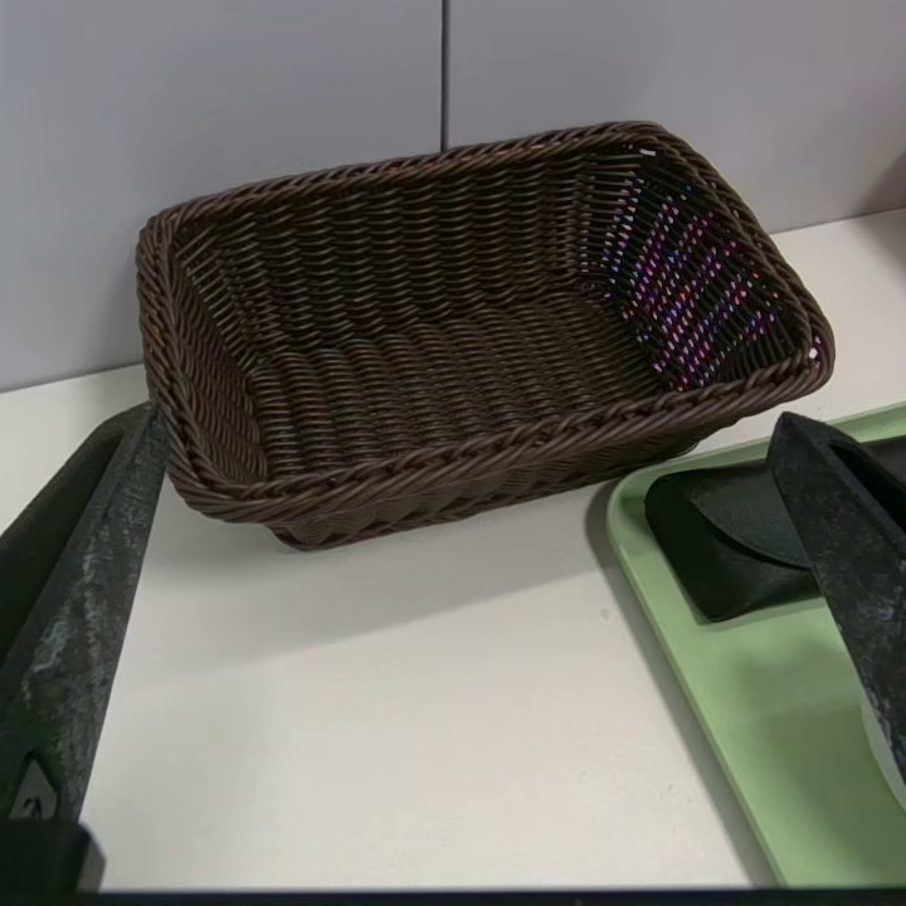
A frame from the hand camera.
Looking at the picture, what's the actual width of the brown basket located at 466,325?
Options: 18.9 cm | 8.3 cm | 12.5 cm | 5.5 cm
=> 18.9 cm
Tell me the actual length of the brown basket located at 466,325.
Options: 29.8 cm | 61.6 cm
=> 29.8 cm
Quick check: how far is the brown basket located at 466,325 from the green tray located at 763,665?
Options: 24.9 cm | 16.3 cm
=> 24.9 cm
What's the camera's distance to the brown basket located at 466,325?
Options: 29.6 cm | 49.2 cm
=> 49.2 cm
